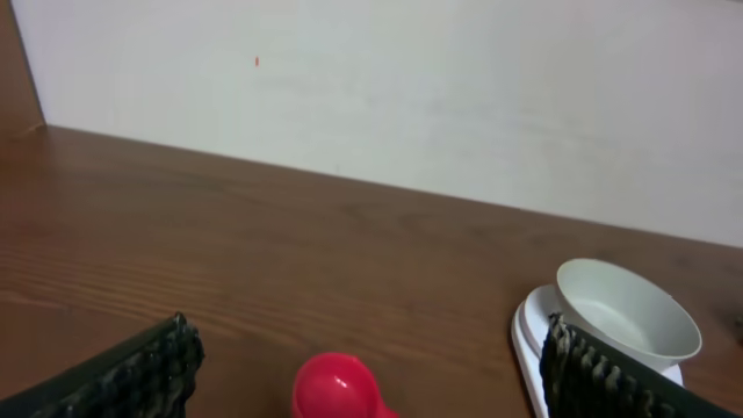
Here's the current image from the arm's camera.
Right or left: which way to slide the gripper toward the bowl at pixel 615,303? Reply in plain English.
Aligning the TCP with the bowl at pixel 615,303 requires a shift to the right.
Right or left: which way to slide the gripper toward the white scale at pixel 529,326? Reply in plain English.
Aligning the TCP with the white scale at pixel 529,326 requires a shift to the right.
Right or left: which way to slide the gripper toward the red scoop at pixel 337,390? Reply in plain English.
Aligning the TCP with the red scoop at pixel 337,390 requires a shift to the left.
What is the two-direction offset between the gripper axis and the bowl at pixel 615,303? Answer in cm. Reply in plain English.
In the end effector's frame, pointing the fingers straight at the bowl at pixel 615,303 calls for a shift of 24.5 centimetres right and 18.2 centimetres down.
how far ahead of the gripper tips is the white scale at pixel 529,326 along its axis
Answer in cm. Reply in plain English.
Only counting the approach direction, the white scale at pixel 529,326 is forward of the fingertip plane by 20.0 centimetres.
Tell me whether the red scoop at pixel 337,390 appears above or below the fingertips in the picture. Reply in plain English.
In the picture, the red scoop at pixel 337,390 is below the fingertips.
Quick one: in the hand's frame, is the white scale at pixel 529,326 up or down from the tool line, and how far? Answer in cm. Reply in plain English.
In the gripper's own frame, the vertical correction needed to align with the white scale at pixel 529,326 is 18.4 centimetres down.
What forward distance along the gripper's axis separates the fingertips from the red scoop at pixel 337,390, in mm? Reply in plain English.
The gripper's remaining advance to be level with the red scoop at pixel 337,390 is 131 millimetres.
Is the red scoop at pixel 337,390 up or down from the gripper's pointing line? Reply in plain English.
In the tool frame, pointing straight at the red scoop at pixel 337,390 requires the gripper to move down.
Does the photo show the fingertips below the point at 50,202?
Yes.
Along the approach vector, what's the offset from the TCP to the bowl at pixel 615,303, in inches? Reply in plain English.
Measured along the approach axis, the fingertips are short of the bowl at pixel 615,303 by 9.0 inches.
